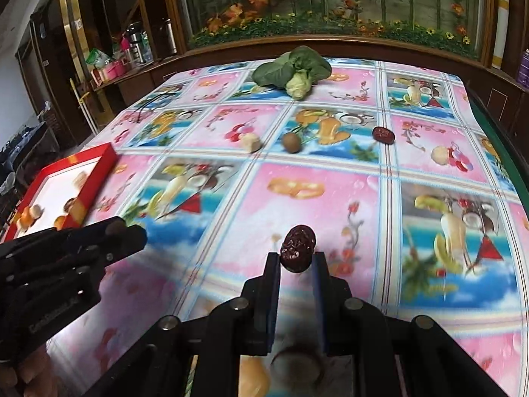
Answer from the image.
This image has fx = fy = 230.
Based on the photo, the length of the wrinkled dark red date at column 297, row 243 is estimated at 3 centimeters.
